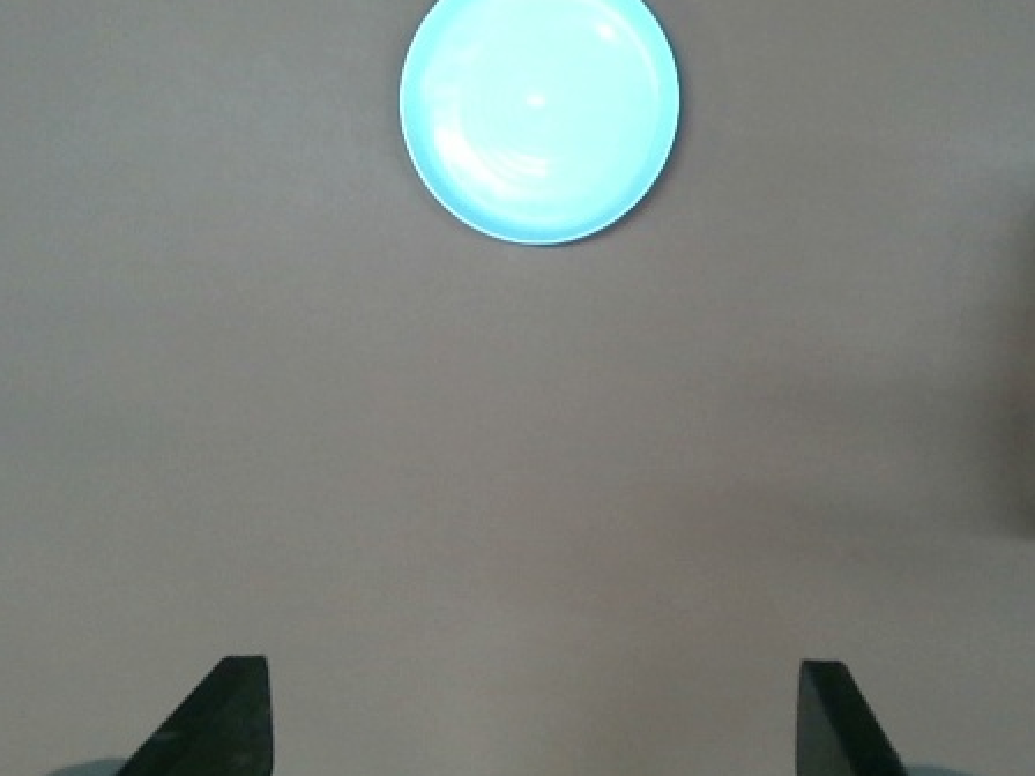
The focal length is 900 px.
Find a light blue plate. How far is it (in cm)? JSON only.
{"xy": [539, 102], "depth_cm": 59.8}
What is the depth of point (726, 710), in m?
0.660
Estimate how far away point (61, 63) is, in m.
0.620
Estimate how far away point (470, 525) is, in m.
0.650
